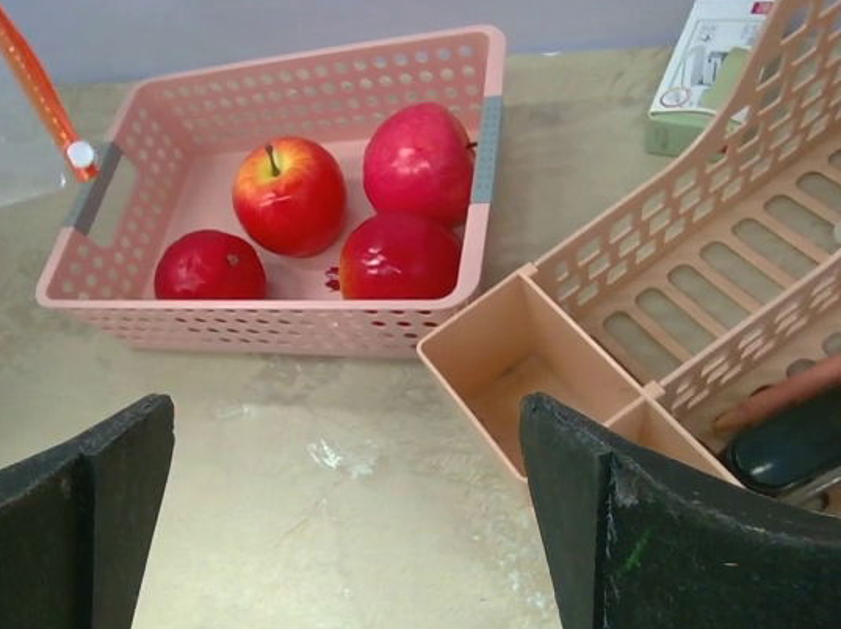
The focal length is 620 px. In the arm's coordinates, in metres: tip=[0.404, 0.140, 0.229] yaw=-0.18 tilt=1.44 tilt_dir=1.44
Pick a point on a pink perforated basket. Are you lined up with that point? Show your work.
Pink perforated basket: at (295, 326)
Spot straight below the gripper: (481, 568)
Error right in the picture ≈ -0.087 m
Error up in the picture ≈ 0.133 m
Picture right, in the arm's axes = (cos(yaw), sin(yaw)) = (cos(-0.18), sin(-0.18)) = (0.984, -0.179)
Picture up, in the arm's axes = (-sin(yaw), cos(yaw)) = (0.179, 0.984)
Move = error right × picture right + error up × picture up = -0.087 × (0.984, -0.179) + 0.133 × (0.179, 0.984) = (-0.062, 0.146) m
Goal = tip + move = (0.404, 0.140) + (-0.062, 0.146) = (0.342, 0.286) m
Distance to move = √((-0.062)² + 0.146²) = 0.159 m
Lined up (within 0.02 m)? 0.159 ≥ 0.02, so no
